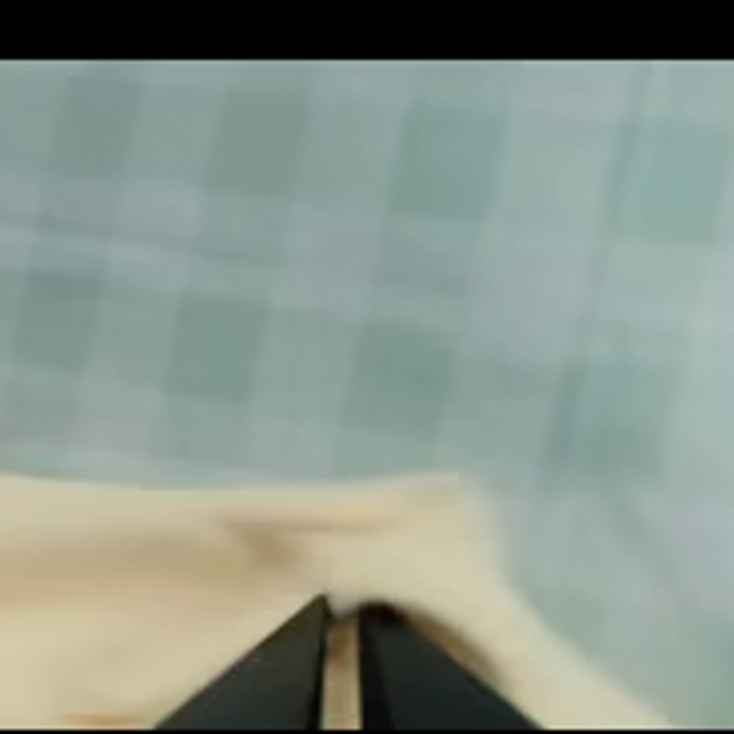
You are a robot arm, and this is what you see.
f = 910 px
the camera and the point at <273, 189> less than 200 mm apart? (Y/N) N
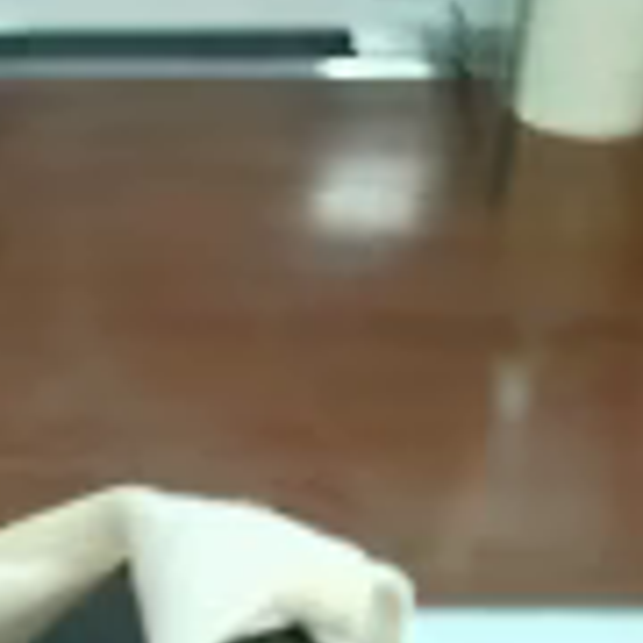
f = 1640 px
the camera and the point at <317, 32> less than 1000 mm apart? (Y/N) N
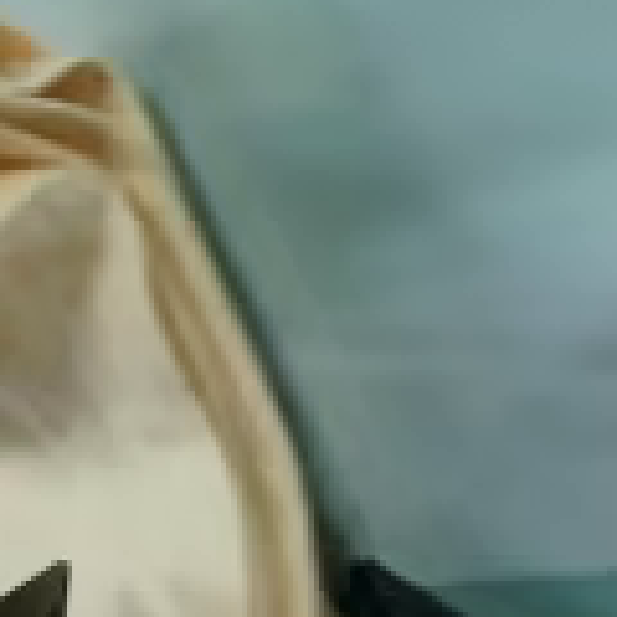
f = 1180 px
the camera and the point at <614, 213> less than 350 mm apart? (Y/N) Y
